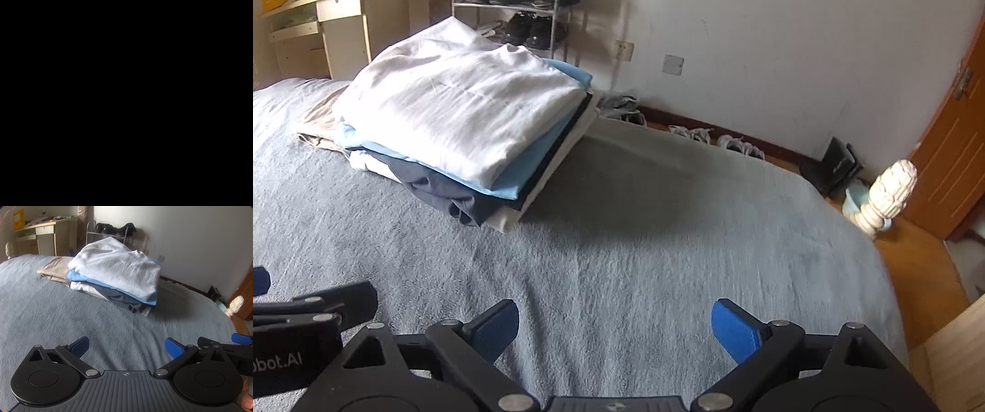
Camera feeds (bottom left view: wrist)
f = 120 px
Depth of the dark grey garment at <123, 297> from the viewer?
31.4 centimetres or so.
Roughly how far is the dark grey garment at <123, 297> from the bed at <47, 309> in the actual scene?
I get 24.9 centimetres.
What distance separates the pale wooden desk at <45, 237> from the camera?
Around 90.2 centimetres.
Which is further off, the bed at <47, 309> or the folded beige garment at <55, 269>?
That would be the folded beige garment.
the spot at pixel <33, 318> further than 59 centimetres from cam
no
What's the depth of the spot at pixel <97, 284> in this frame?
Looks like 32.9 centimetres.
